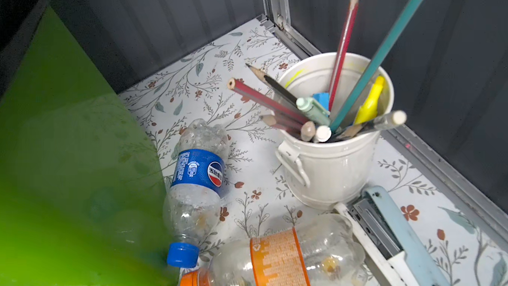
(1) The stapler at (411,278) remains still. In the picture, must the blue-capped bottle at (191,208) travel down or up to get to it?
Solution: down
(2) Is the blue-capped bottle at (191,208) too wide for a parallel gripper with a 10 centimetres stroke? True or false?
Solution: false
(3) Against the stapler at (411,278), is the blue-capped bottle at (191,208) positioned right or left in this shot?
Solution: left
